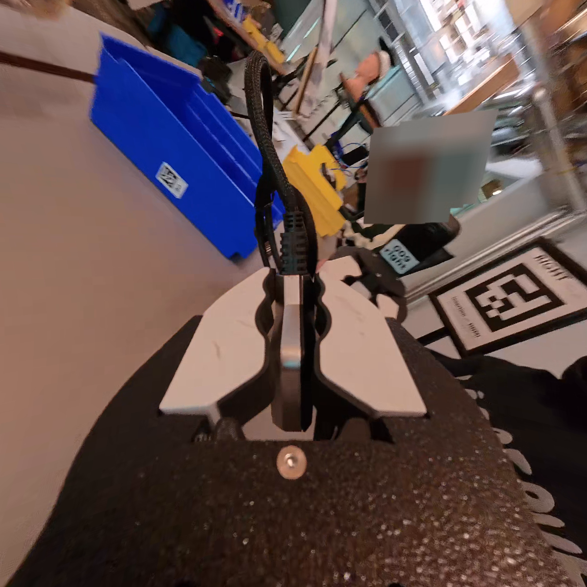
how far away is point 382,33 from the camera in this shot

That's 486.7 cm.

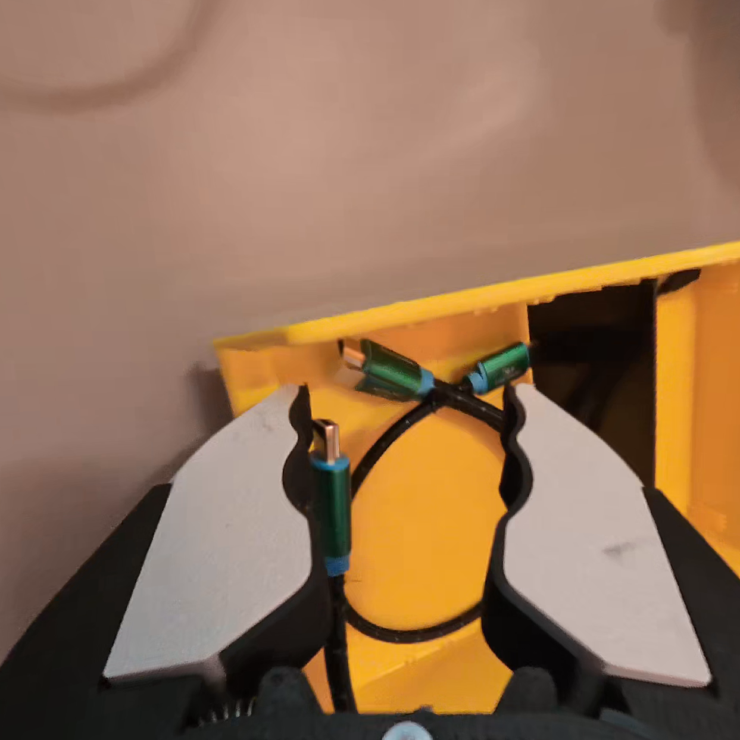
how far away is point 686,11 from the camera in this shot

That's 25.9 cm.

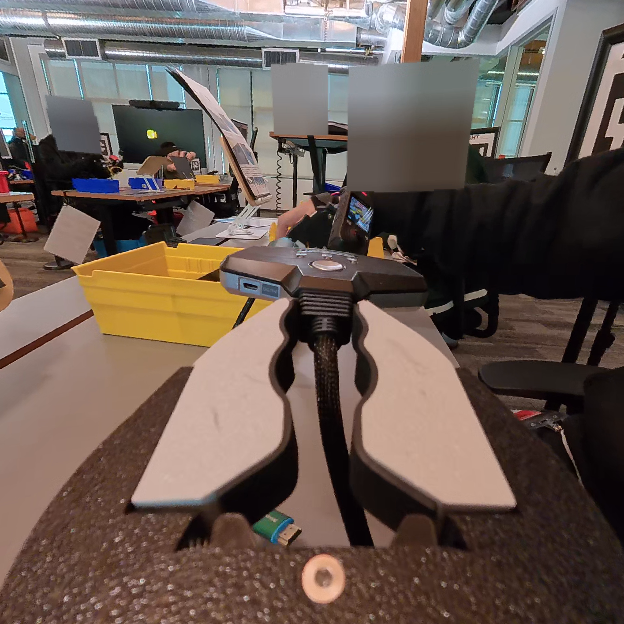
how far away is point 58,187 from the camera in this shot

That's 336.0 cm.

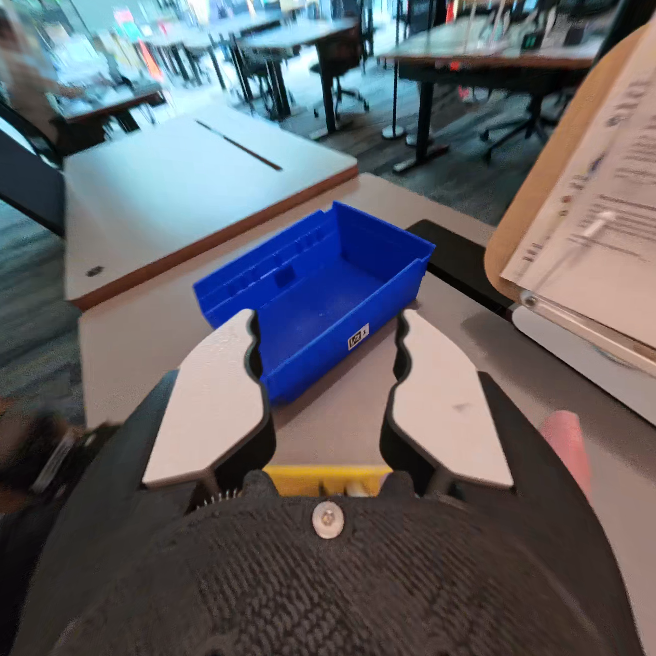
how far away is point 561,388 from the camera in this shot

That's 33.3 cm.

